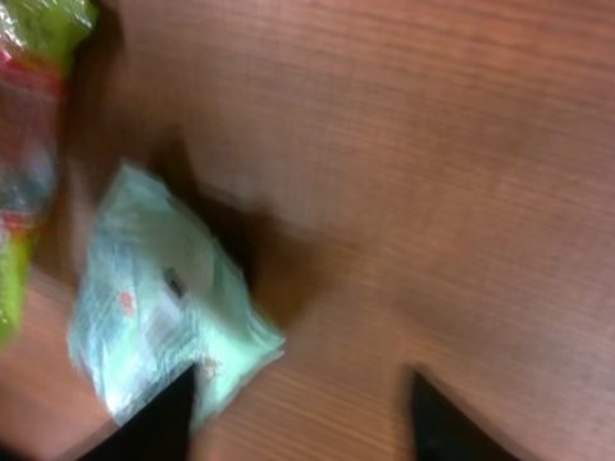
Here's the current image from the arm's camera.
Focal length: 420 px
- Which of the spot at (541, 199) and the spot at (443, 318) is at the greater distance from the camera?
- the spot at (443, 318)
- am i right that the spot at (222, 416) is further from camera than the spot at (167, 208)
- yes
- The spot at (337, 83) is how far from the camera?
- 116 mm
